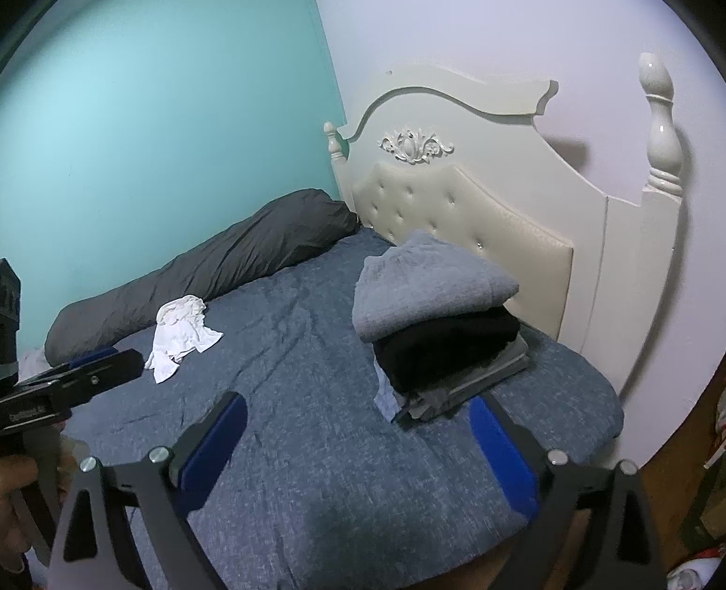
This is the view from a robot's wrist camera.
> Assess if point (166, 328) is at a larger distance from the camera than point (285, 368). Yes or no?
yes
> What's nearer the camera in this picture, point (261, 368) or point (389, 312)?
point (389, 312)
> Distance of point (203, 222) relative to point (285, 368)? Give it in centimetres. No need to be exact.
about 100 cm
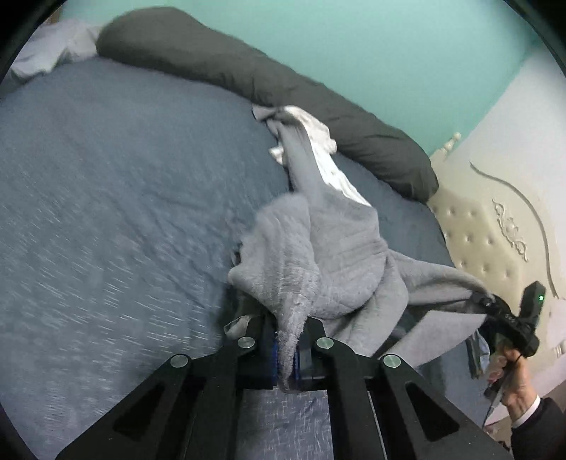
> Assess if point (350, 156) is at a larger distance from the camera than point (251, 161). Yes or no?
yes
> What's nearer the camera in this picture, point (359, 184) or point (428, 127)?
point (359, 184)
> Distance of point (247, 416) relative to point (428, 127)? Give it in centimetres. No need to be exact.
about 153 cm
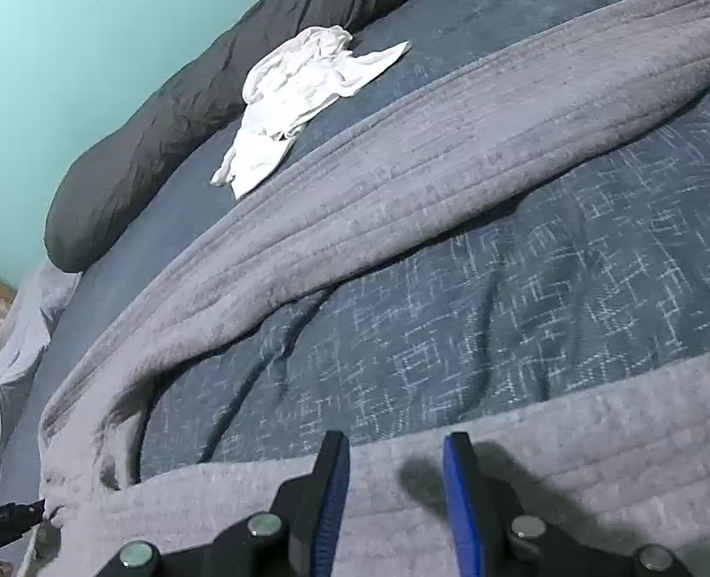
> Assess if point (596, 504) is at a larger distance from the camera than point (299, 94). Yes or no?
no
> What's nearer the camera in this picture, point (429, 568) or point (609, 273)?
point (429, 568)
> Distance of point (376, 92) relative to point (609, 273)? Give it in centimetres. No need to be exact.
about 38 cm
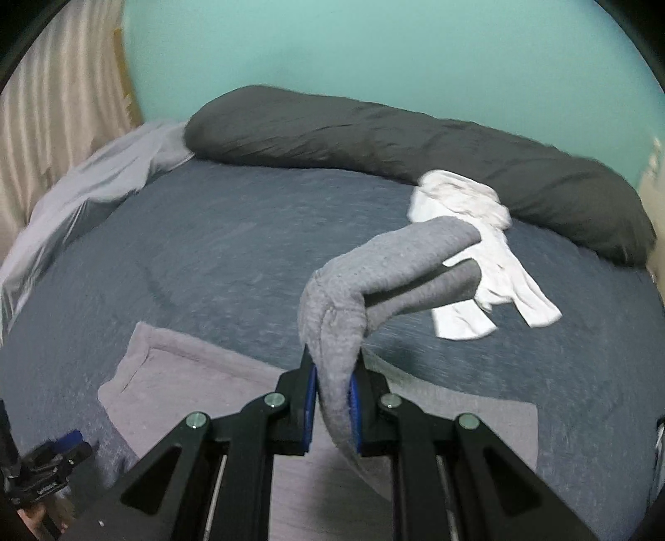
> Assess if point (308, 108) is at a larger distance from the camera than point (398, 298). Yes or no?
yes
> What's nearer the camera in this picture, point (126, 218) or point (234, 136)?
point (126, 218)
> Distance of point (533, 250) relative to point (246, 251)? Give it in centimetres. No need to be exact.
about 66 cm
